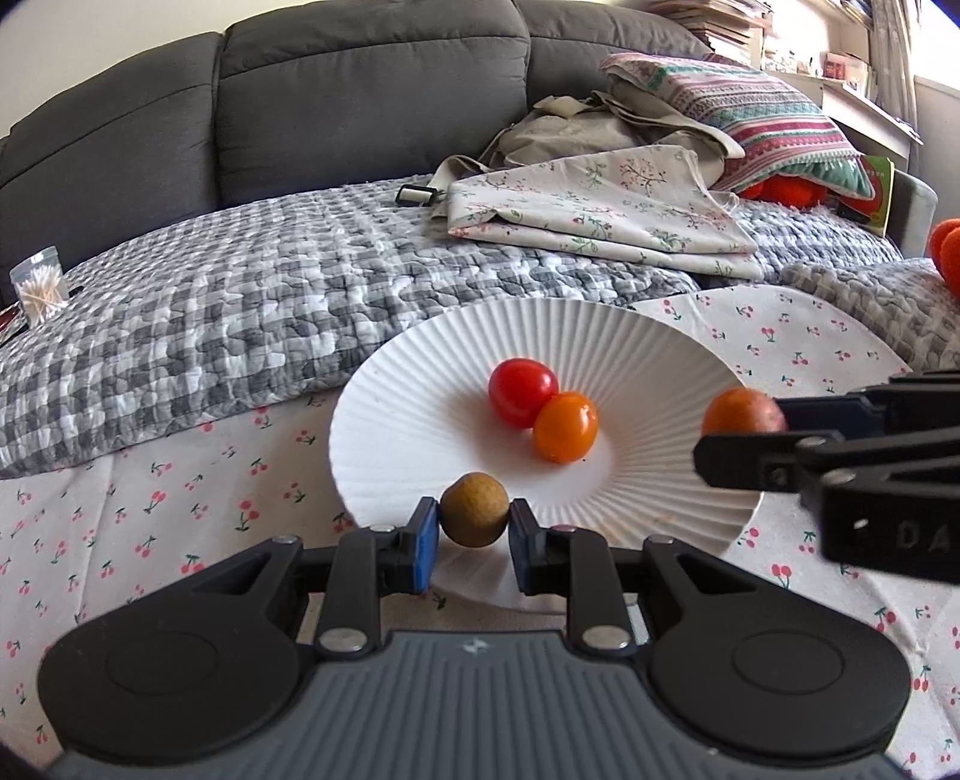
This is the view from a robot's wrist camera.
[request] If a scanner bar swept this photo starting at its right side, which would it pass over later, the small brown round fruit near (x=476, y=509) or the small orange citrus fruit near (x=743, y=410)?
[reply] The small brown round fruit
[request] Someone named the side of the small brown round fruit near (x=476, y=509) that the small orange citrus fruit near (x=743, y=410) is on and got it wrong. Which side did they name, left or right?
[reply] Left
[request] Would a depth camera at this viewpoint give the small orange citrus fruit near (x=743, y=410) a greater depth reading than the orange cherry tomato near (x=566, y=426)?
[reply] No
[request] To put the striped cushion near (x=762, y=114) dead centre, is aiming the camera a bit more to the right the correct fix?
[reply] Yes
